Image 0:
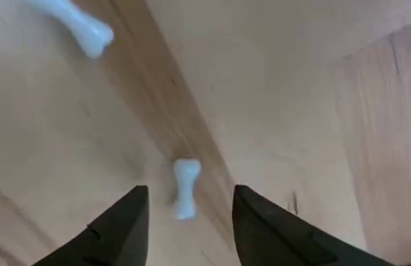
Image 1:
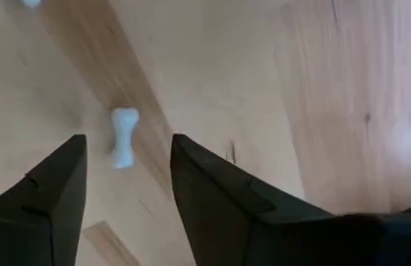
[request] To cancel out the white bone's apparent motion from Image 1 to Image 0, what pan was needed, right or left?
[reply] right
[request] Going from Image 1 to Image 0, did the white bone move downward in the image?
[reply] yes
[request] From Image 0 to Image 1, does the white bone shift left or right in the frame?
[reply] left
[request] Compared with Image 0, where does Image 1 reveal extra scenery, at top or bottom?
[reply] bottom
